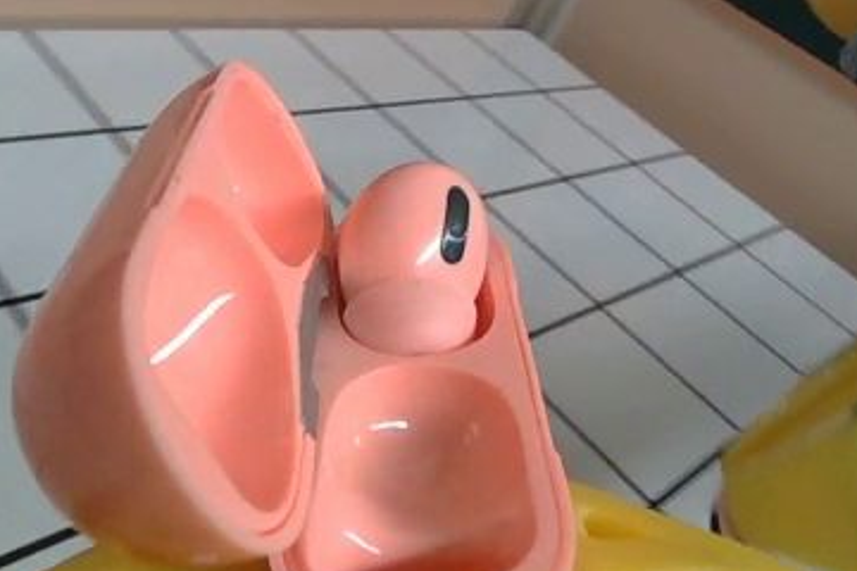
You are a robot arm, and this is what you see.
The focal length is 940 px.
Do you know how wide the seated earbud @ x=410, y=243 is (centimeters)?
It's about 1.5 cm across.
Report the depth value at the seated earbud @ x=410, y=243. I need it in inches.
Close to 3.4 in.
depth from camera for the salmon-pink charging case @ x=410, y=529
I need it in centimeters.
The salmon-pink charging case @ x=410, y=529 sits about 7.0 cm away.
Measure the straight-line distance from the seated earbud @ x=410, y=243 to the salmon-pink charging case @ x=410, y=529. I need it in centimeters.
It's about 2.6 cm.
